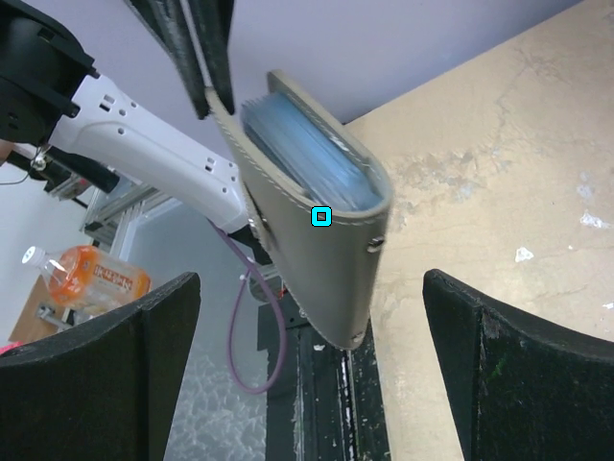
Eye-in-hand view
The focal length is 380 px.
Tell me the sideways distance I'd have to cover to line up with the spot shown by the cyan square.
From here, 0.4 cm right.
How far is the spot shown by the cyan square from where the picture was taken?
Around 10.6 cm.
